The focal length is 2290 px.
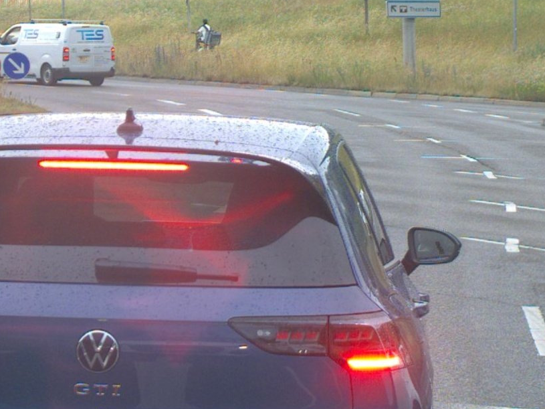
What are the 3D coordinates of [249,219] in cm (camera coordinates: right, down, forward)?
(-6, 4, 578)

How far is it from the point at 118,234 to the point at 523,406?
6.06 m

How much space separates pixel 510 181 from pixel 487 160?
4.67 m

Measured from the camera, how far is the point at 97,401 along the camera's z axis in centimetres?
577

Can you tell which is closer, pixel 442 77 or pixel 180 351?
pixel 180 351

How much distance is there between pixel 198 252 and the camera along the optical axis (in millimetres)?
5833

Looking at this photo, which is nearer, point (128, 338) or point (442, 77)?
point (128, 338)

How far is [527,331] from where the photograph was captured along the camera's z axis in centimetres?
1500

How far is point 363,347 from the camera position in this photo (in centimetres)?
583

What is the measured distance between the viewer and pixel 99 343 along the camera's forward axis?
5.77m

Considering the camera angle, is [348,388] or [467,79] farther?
[467,79]

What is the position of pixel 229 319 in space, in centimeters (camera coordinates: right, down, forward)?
(-11, 29, 576)

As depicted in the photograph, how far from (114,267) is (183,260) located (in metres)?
0.20

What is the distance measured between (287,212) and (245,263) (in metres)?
0.17

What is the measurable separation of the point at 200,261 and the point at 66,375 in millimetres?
444

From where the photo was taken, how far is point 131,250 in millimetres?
5815

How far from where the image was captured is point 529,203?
26902 mm

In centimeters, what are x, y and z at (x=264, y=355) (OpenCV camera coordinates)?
(-2, 38, 577)

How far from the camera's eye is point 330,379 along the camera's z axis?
581cm

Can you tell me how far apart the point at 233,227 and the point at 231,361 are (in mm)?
334

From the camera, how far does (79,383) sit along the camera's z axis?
5.76 meters
